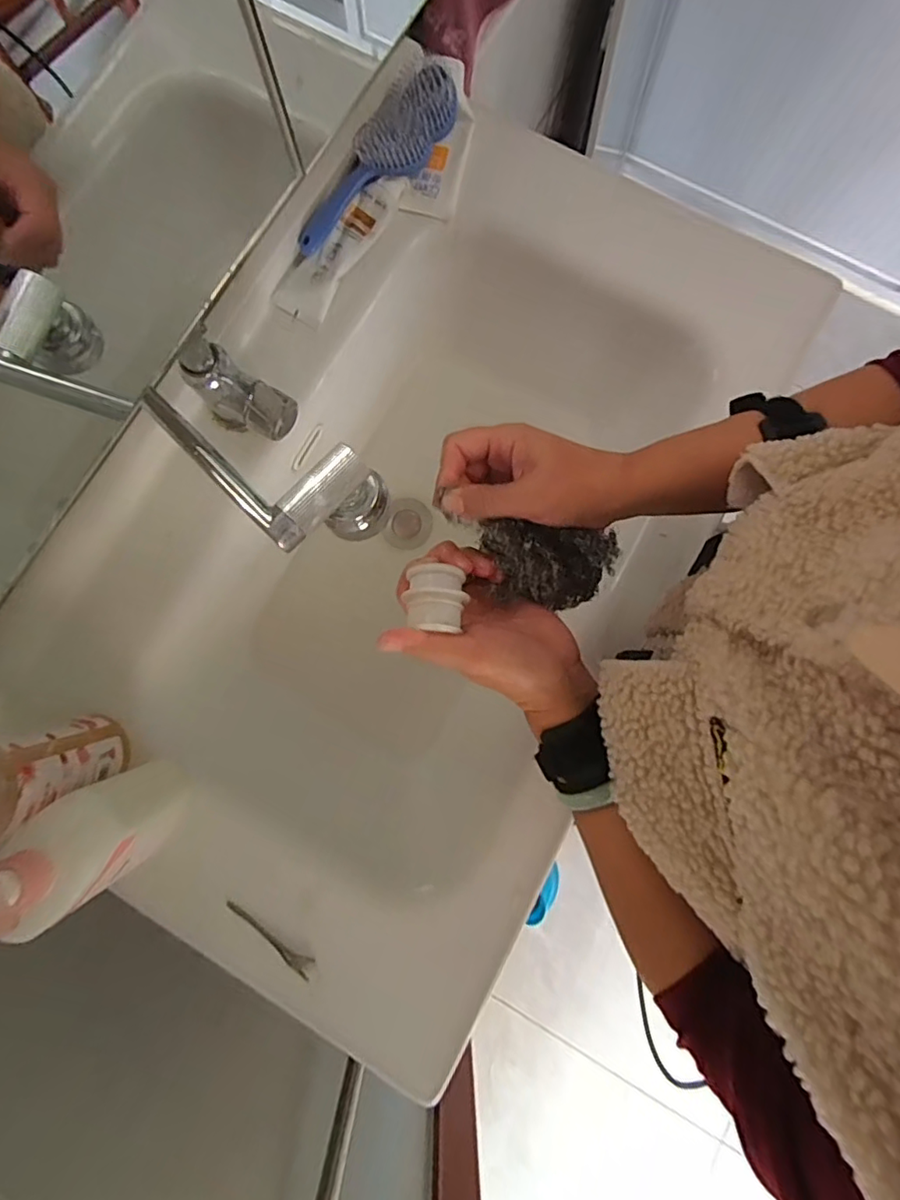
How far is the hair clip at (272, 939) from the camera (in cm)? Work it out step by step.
Opposite edges: (225, 906), (312, 971)
Physical size across the view: about 8.6 cm
Size in the image = sqrt((312 - 225)^2 + (971 - 906)^2) = 109 px
Focal length: about 560 px
Distance = focal length * physical size / size in the image = 560 * 8.6 / 109 = 44.2 cm
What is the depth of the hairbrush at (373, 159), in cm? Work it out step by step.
Opposite edges: (454, 61), (303, 261)
Physical size across the view: about 23.9 cm
Size in the image = sqrt((454 - 303)^2 + (261 - 61)^2) = 251 px
Distance = focal length * physical size / size in the image = 560 * 23.9 / 251 = 53.3 cm
